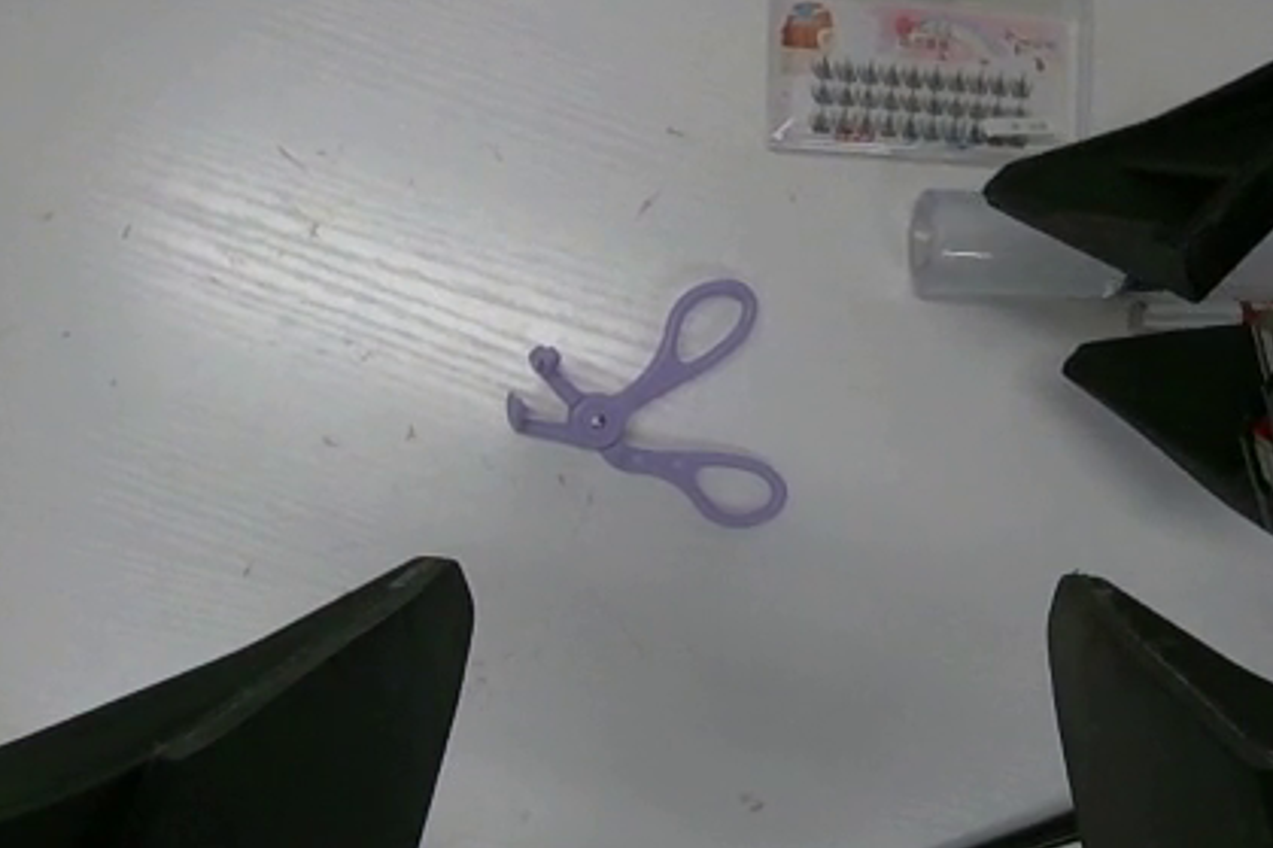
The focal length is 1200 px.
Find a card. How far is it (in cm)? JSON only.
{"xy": [928, 59], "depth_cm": 42.6}
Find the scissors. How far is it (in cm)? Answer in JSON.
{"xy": [603, 424], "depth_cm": 39.8}
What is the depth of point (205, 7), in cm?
38.0
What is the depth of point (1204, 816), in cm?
9.3
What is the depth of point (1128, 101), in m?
0.441
